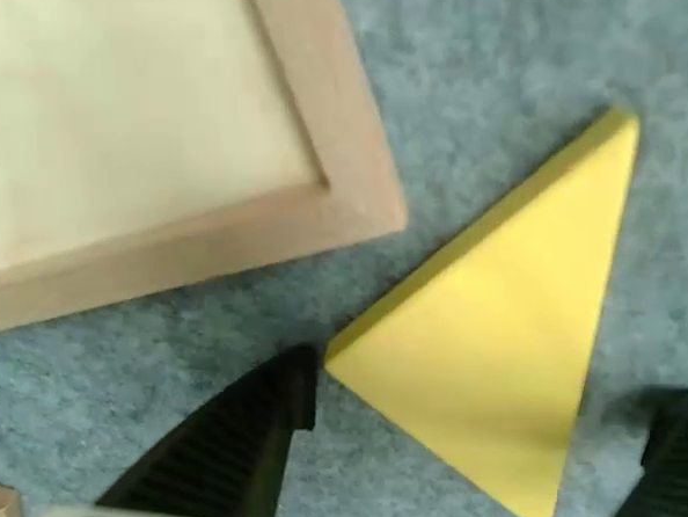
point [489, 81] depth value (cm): 8.1
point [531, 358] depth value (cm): 9.4
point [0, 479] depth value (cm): 16.4
